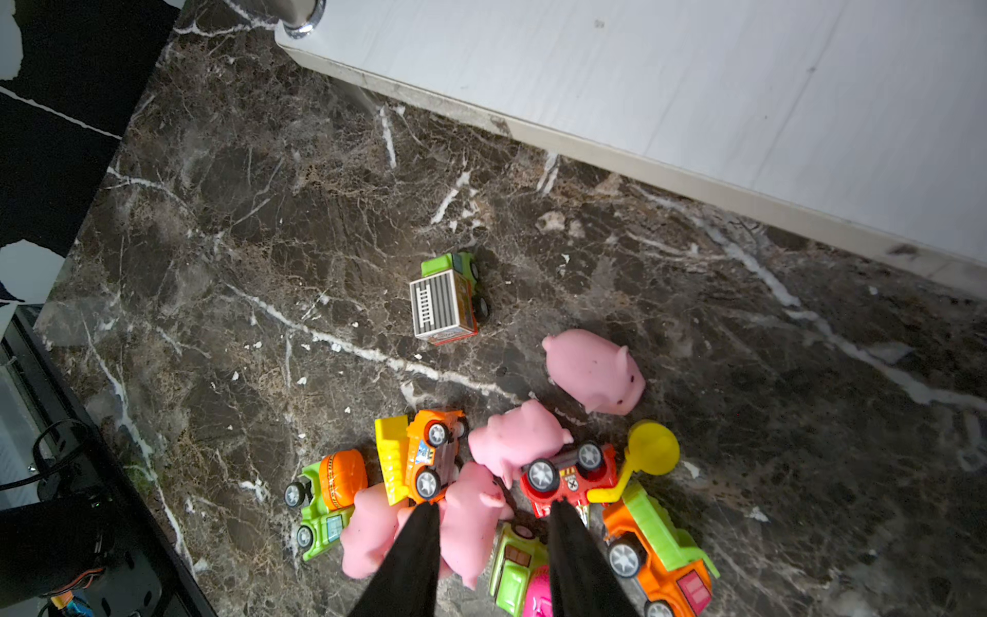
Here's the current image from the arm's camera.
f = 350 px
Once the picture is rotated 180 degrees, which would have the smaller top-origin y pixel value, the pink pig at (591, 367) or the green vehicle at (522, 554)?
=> the green vehicle
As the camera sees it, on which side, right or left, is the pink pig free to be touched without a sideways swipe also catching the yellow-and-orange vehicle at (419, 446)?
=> right
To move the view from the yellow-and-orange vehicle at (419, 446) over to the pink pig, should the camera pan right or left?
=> right
